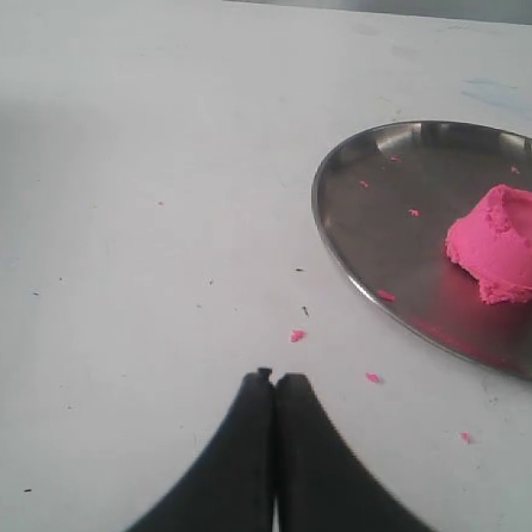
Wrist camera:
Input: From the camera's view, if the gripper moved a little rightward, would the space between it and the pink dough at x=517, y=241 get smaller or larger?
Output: Smaller
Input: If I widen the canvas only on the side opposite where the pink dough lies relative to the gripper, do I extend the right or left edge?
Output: Left
